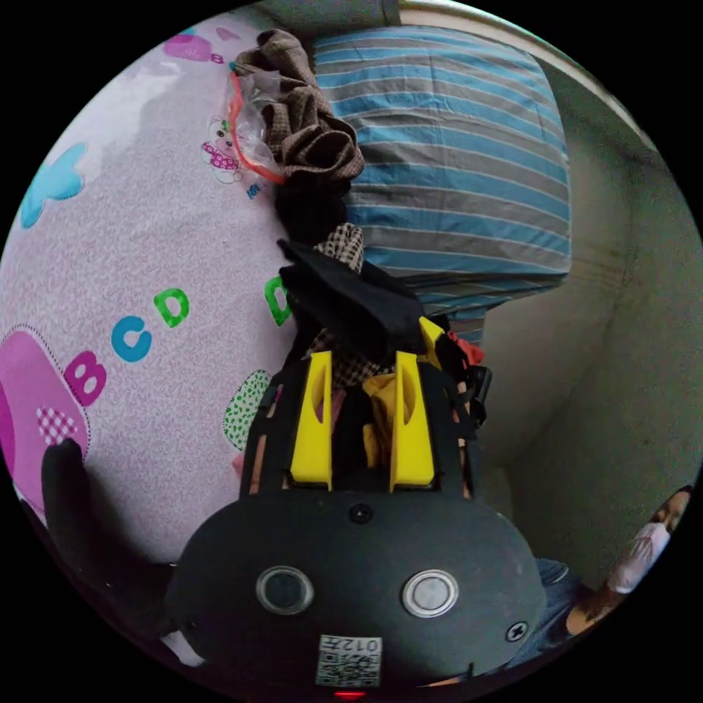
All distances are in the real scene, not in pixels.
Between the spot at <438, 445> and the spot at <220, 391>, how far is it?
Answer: around 0.183 m
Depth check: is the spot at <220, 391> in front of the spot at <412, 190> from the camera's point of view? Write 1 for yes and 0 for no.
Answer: 1
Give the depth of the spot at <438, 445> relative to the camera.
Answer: around 0.068 m
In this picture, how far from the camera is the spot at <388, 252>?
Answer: around 0.459 m
